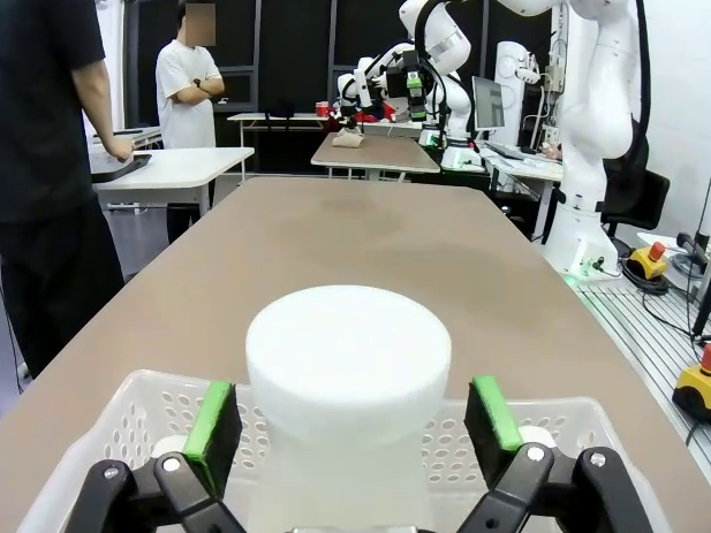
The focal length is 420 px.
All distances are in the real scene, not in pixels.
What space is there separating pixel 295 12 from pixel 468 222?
14.664ft

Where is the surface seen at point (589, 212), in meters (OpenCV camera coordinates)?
(0.517, -0.122, 0.819)

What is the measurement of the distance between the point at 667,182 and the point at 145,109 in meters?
5.619

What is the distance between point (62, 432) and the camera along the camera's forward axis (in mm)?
251

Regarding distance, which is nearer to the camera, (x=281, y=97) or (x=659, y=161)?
(x=659, y=161)

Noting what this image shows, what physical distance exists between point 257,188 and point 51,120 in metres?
0.530

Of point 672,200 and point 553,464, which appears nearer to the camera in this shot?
point 553,464

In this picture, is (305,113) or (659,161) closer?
(659,161)

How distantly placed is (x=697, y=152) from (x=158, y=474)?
3.184 metres

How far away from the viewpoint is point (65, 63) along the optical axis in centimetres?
70.1

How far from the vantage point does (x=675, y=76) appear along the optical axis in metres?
2.208

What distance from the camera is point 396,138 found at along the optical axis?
107.83 inches

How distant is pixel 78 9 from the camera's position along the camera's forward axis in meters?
0.631

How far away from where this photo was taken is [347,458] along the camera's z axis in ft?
0.291

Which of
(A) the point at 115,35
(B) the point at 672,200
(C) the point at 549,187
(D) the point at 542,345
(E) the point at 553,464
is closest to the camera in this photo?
(E) the point at 553,464

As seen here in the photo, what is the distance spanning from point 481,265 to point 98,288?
95.3 centimetres

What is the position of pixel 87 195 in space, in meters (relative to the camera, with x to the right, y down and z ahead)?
(-0.664, -0.180, 0.875)

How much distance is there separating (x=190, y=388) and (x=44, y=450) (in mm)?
156

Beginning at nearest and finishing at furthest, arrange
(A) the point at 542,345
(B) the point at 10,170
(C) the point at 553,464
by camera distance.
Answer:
(C) the point at 553,464 < (A) the point at 542,345 < (B) the point at 10,170

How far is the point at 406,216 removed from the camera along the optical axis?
78.1 centimetres

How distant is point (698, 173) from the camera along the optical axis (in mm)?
2068

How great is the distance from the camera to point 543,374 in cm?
36.1

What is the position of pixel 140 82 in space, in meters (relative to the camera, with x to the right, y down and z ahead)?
(-2.803, -2.417, 4.573)
